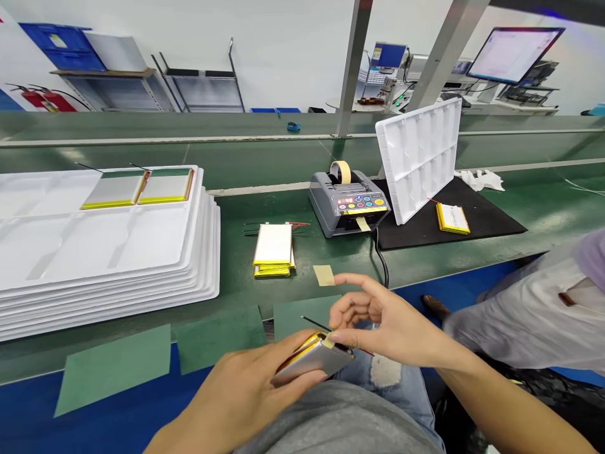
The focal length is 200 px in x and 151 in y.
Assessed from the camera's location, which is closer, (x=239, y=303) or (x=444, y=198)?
(x=239, y=303)

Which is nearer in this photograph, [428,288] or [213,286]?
[213,286]

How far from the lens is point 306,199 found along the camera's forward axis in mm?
555

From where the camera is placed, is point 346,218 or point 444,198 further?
point 444,198

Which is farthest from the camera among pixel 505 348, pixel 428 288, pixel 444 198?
pixel 428 288

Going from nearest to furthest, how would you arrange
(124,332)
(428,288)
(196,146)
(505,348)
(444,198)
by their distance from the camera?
(124,332), (505,348), (444,198), (196,146), (428,288)

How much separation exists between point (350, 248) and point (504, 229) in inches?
17.46

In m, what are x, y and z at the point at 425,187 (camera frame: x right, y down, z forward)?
(0.341, -0.144, 0.513)

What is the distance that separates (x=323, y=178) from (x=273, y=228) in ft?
0.560

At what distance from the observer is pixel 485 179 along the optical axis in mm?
650

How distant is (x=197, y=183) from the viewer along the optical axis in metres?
0.391

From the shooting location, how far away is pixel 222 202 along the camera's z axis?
0.538m

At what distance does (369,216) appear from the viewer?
0.372 m

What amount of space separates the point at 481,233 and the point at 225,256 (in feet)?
2.025

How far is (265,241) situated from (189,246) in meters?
0.124

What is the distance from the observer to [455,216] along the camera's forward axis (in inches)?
18.87

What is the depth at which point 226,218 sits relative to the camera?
19.48 inches

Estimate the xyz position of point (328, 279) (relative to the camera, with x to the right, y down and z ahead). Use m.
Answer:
(0.029, 0.077, 0.214)

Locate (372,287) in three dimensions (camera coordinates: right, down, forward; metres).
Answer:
(0.073, 0.084, 0.199)

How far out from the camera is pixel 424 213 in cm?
50.3

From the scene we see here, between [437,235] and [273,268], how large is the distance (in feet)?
1.301

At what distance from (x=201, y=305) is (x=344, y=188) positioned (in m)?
0.379

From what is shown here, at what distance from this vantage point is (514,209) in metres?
0.549
